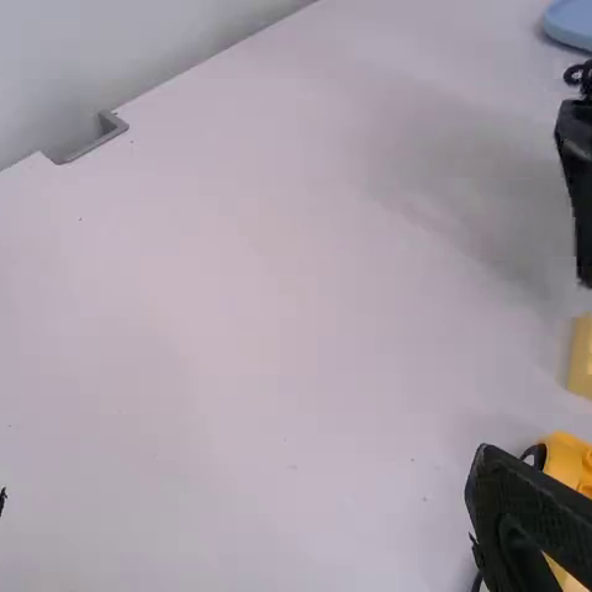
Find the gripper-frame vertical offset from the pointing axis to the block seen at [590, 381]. Down 2.5 inches
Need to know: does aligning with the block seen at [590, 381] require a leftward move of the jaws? No
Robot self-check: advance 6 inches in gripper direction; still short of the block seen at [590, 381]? No
